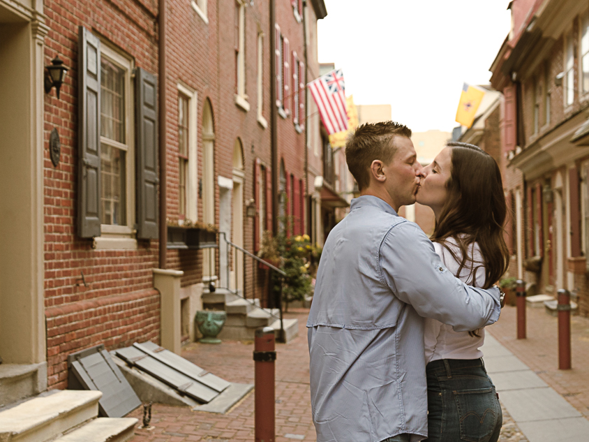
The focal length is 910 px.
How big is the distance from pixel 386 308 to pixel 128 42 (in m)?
7.58

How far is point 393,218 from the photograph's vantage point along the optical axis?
261 cm

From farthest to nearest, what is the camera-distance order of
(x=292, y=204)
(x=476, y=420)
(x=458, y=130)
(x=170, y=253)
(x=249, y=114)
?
(x=458, y=130) → (x=292, y=204) → (x=249, y=114) → (x=170, y=253) → (x=476, y=420)

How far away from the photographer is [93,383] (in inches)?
294

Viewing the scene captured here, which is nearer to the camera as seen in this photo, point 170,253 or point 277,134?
point 170,253

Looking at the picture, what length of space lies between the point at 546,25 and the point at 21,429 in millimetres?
16130

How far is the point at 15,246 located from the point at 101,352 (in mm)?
1623

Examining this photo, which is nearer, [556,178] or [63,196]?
[63,196]

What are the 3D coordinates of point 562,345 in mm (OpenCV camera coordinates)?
(3162, 1467, 10472)

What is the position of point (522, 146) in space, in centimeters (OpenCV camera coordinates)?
(630, -204, 2470)

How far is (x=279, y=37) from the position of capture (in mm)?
22610

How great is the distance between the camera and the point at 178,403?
821 centimetres

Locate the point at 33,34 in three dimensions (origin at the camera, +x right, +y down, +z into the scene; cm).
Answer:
(-194, -140, 713)

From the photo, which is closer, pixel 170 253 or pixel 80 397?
pixel 80 397

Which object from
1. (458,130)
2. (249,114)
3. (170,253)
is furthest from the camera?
(458,130)

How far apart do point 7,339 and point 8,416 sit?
3.65 feet

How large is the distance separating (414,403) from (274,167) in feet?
57.2

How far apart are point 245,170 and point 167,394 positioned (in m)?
9.44

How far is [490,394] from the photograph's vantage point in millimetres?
2734

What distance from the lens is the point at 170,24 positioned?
11108 millimetres

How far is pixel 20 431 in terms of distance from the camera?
5596mm

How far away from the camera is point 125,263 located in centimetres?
919

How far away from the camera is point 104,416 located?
7.36m
